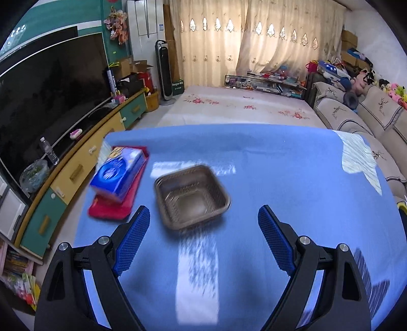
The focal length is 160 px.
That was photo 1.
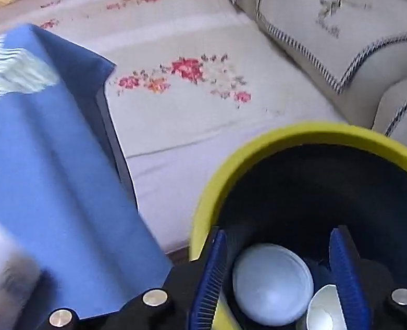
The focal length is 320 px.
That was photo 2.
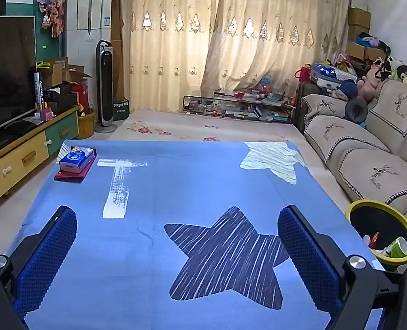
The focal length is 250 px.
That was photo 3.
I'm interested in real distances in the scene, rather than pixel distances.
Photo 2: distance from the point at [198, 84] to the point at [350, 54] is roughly 50.6 cm
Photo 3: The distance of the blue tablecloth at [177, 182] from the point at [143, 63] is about 272.4 cm.
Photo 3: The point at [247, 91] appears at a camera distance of 287.0 cm.
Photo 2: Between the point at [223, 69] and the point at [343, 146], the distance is 90.0 cm.
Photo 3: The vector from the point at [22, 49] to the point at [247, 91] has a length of 244.5 cm.
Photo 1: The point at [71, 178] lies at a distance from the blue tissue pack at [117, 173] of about 118.7 cm.
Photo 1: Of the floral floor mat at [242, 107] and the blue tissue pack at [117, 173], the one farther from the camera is the floral floor mat.
